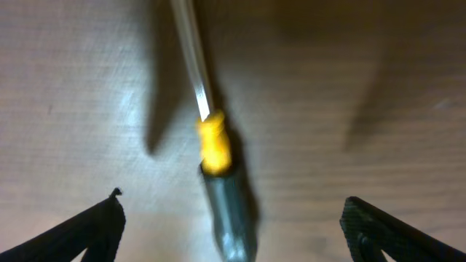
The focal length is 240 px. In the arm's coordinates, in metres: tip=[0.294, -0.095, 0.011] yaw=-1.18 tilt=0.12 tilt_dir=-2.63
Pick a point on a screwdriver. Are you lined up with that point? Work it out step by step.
Screwdriver: pixel (234, 231)
Where the gripper would land: (230, 197)
Error right in the picture ~ 0.001 m
Error up in the picture ~ -0.023 m
Picture right, in the arm's axes = (cos(yaw), sin(yaw)) = (cos(-1.18), sin(-1.18)) = (0.381, -0.925)
Picture up, in the arm's axes = (-sin(yaw), cos(yaw)) = (0.925, 0.381)
Move = error right * picture right + error up * picture up = 0.001 * (0.381, -0.925) + (-0.023) * (0.925, 0.381) = (-0.021, -0.010) m
Target = tip + move = (0.294, -0.095) + (-0.021, -0.010) = (0.273, -0.105) m
Distance to move = sqrt((-0.021)**2 + (-0.010)**2) = 0.023 m
Lined up (within 0.02 m)? 0.023 >= 0.02, so no
